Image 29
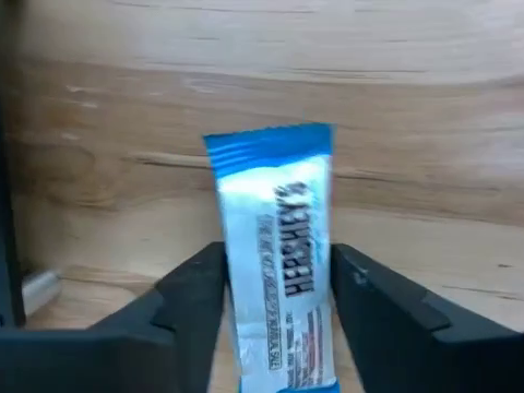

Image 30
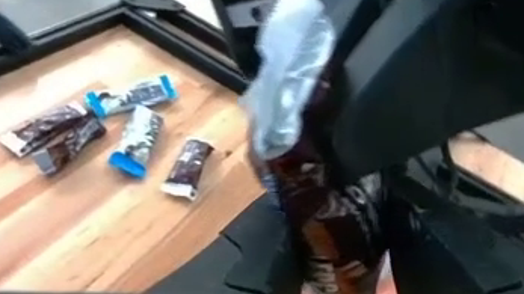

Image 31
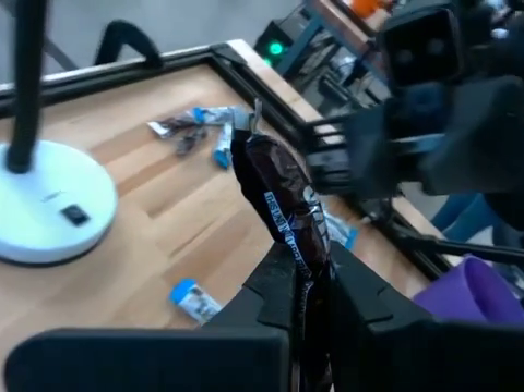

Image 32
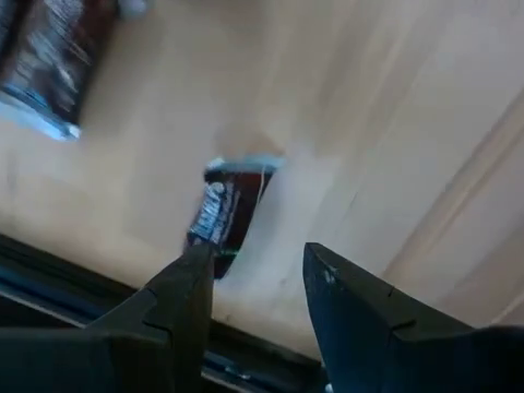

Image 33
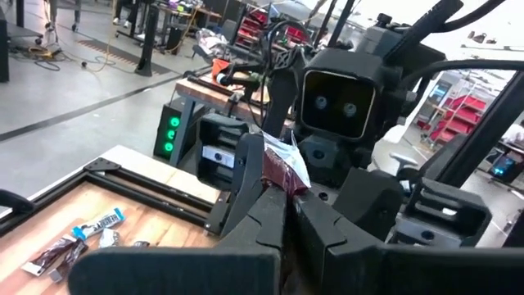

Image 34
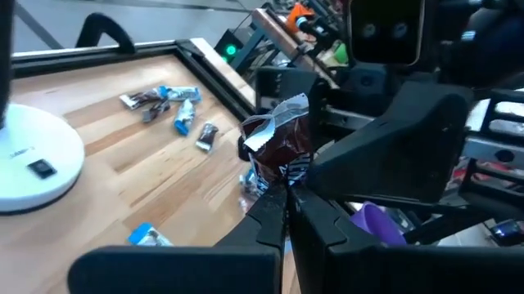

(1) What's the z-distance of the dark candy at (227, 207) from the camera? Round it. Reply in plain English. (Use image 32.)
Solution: Depth: 14 cm.
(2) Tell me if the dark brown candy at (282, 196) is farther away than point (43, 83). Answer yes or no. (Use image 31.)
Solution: No
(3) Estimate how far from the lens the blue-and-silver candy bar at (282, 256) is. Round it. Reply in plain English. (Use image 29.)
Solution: The camera is 9 cm from the blue-and-silver candy bar at (282, 256).
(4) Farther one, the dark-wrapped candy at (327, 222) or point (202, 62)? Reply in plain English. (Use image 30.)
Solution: Point (202, 62) is deeper.
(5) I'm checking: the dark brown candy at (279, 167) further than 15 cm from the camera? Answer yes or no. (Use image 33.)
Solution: No
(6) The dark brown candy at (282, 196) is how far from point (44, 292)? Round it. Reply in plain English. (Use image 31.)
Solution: About 30 cm apart.
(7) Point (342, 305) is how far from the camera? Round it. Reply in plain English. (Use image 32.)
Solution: It's 8 cm away.
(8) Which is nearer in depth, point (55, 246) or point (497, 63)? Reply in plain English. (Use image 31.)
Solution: Point (497, 63) is closer to the camera.
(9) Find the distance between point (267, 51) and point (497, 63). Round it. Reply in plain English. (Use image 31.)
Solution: 211 cm
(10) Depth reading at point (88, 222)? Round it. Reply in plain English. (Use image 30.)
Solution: It's roughly 42 cm from the lens.
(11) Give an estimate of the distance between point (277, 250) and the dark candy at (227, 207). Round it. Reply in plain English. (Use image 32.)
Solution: Best guess: 4 cm.
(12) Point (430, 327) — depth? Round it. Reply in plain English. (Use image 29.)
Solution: Roughly 6 cm.
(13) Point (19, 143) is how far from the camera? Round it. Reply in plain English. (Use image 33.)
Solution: 196 cm from the camera.
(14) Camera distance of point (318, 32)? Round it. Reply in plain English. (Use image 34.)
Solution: The depth is 164 cm.
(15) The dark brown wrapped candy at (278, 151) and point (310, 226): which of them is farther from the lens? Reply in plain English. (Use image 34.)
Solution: My answer is the dark brown wrapped candy at (278, 151).
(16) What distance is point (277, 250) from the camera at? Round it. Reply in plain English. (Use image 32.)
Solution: Depth: 17 cm.
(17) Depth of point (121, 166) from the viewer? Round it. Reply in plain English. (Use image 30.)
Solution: Its depth is about 46 cm.
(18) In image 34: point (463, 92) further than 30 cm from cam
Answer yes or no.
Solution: No
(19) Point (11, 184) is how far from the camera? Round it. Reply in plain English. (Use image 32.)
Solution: 17 cm, roughly.
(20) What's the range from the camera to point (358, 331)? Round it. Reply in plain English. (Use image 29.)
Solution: That's 9 cm.
